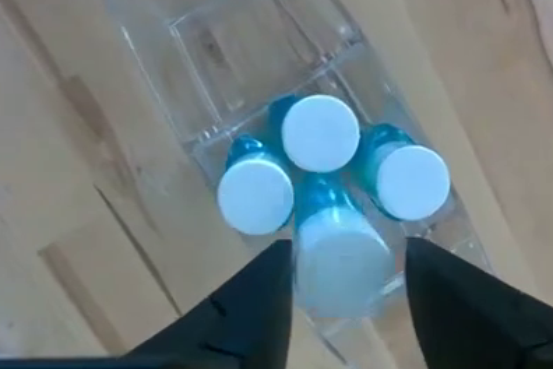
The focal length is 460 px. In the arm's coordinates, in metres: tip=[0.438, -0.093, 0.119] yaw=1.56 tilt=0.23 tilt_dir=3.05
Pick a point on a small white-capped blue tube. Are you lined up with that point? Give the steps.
Small white-capped blue tube: pixel (256, 194)
Spot straight below the gripper: (356, 260)
Error right in the image ≈ -0.027 m
Error up in the image ≈ 0.013 m
Image right, in the arm's axes = (cos(yaw), sin(yaw)) = (cos(1.56), sin(1.56)) = (0.011, 1.000)
Image up, in the arm's axes = (-sin(yaw), cos(yaw)) = (-1.000, 0.011)
Move = error right * image right + error up * image up = -0.027 * (0.011, 1.000) + 0.013 * (-1.000, 0.011) = (-0.013, -0.027) m
New position = tip + move = (0.438, -0.093) + (-0.013, -0.027) = (0.425, -0.120) m
Length of the move = sqrt((-0.013)^2 + (-0.027)^2) = 0.030 m
Lined up (within 0.02 m)? 0.030 >= 0.02, so no
